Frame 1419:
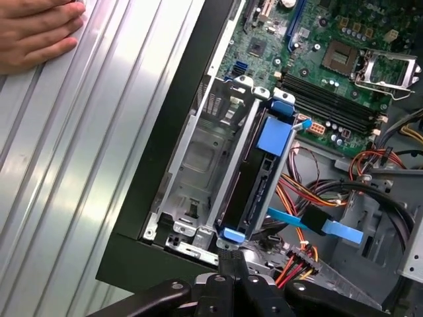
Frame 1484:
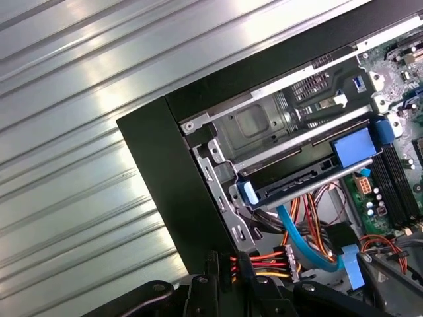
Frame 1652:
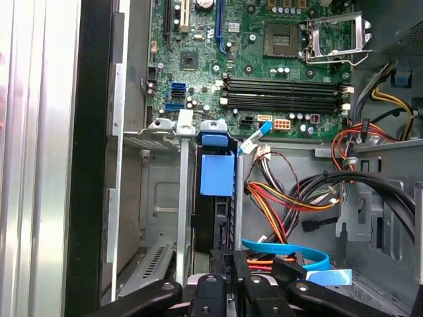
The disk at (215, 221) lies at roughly 17.2 centimeters from the camera.
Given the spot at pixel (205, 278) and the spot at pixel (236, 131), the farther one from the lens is the spot at pixel (236, 131).
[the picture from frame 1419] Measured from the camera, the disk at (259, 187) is 20.6 centimeters away.
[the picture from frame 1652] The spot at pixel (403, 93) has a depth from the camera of 32.7 centimeters.
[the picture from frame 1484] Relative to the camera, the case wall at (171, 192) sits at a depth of 17.2 centimeters.
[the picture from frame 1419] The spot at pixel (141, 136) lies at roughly 35.6 centimeters from the camera.
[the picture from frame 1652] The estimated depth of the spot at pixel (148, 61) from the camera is 31.0 centimeters.
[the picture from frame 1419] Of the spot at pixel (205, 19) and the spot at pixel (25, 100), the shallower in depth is the spot at pixel (205, 19).
